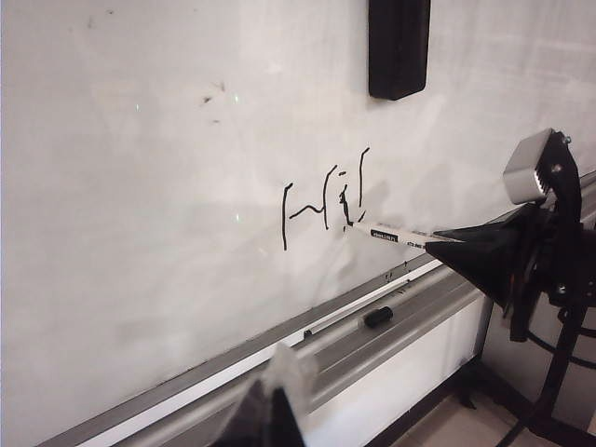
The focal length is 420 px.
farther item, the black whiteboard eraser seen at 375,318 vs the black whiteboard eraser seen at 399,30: black whiteboard eraser seen at 375,318
